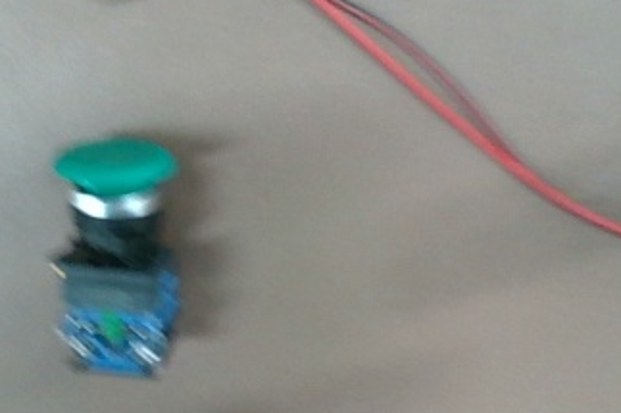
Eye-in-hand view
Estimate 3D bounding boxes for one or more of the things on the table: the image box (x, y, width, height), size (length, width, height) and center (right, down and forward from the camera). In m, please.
1. green push button switch: [56, 138, 121, 60], [0.038, 0.014, 0.029], [-0.063, -0.014, 0.252] m

